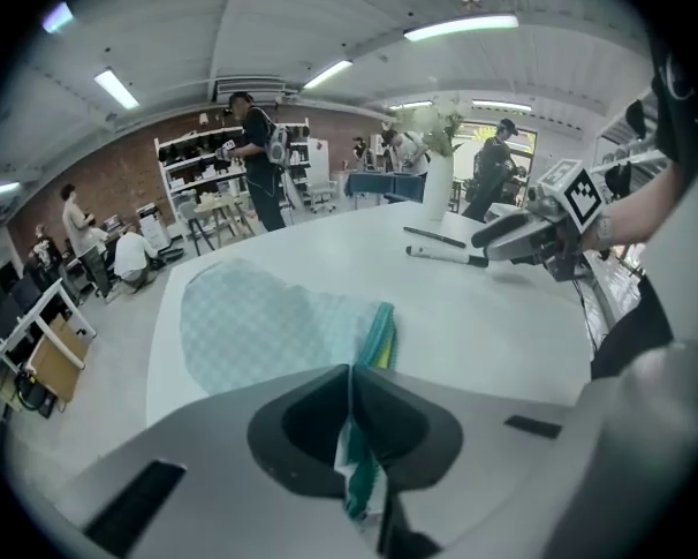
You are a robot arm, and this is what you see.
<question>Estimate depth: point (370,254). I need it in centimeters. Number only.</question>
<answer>30.0</answer>
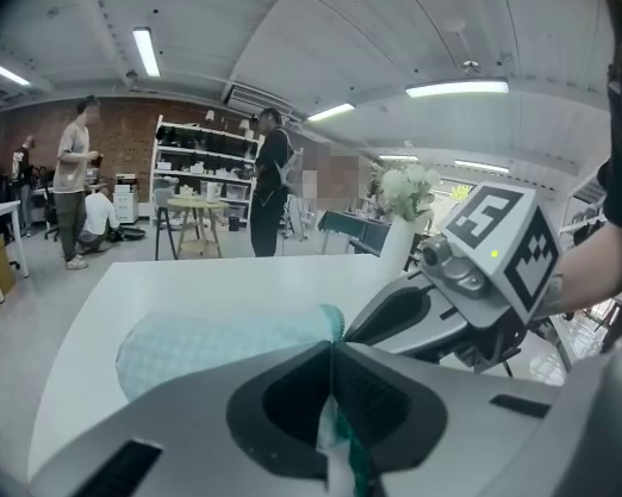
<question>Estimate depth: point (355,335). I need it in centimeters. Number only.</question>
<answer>15.5</answer>
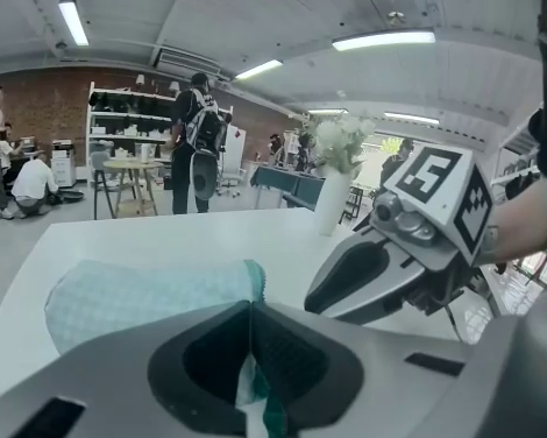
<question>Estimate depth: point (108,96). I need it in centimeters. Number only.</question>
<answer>195.7</answer>
